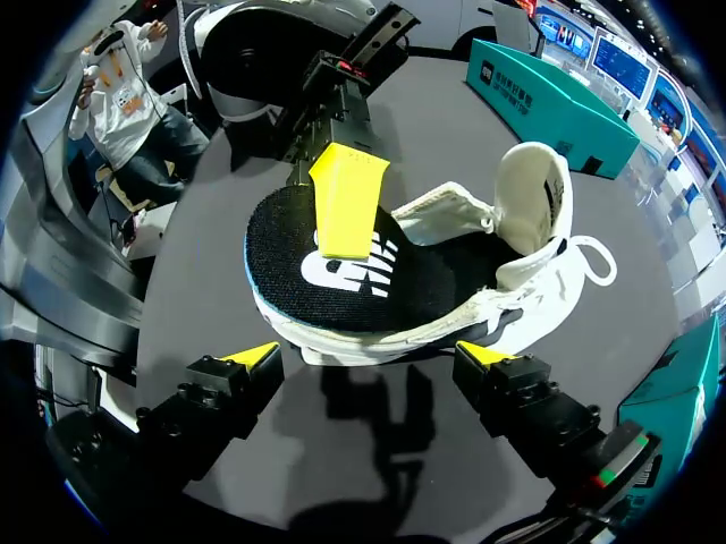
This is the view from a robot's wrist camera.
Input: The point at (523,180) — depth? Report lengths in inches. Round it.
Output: 4
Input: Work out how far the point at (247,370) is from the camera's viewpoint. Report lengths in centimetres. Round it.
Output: 7
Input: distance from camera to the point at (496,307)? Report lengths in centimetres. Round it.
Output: 10
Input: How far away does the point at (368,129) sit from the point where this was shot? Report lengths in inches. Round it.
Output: 3
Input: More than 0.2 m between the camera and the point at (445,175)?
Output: yes
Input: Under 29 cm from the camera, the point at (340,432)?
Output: yes
